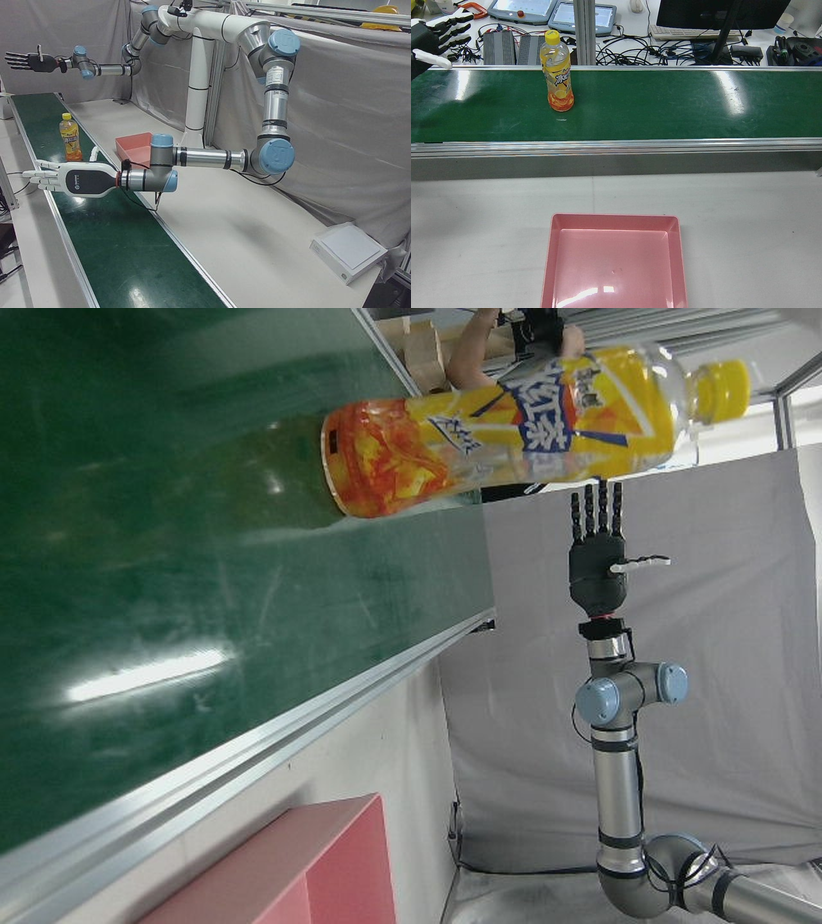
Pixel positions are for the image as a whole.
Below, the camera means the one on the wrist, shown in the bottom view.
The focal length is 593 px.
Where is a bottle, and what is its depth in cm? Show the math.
Position in the image: (514, 438)
Endpoints: (529, 379), (547, 483)
Apparent size = √((547 - 529)² + (483 - 379)²) = 106 px
True size ≈ 5.7 cm
Depth = focal length × true size / apparent size = 593 × 5.7 / 106 = 31.9 cm
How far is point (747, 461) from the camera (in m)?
1.402
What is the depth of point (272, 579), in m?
0.245
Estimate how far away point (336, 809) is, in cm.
63.3
